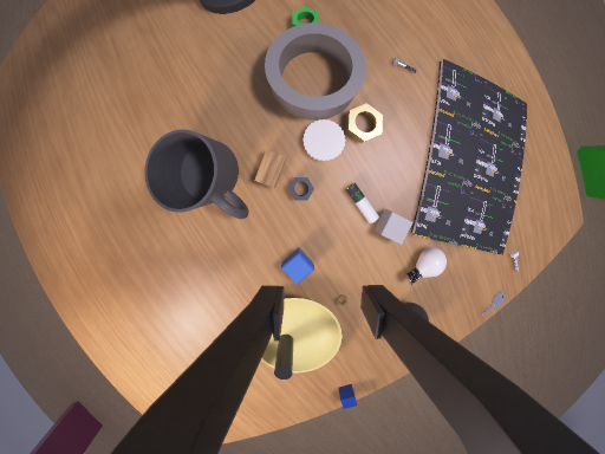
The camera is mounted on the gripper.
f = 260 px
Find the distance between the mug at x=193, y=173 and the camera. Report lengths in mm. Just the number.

298

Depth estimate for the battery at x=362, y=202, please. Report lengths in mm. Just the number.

295

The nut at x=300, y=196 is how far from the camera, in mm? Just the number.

294

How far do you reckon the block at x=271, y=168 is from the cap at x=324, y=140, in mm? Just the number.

68

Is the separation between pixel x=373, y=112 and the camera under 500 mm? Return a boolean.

true

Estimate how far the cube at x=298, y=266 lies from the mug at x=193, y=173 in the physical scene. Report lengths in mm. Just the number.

169

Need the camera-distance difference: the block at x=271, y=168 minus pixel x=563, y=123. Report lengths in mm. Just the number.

-797

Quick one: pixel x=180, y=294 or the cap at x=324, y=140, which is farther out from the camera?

pixel x=180, y=294

